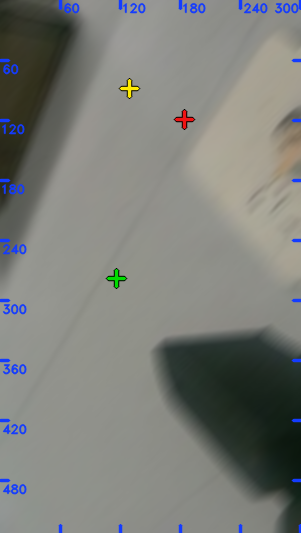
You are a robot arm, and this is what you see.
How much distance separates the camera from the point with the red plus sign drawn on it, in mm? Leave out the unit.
172

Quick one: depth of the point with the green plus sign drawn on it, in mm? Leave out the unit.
215

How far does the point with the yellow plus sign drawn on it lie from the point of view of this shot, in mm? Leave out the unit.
188

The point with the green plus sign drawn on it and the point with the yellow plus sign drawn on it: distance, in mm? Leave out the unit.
83

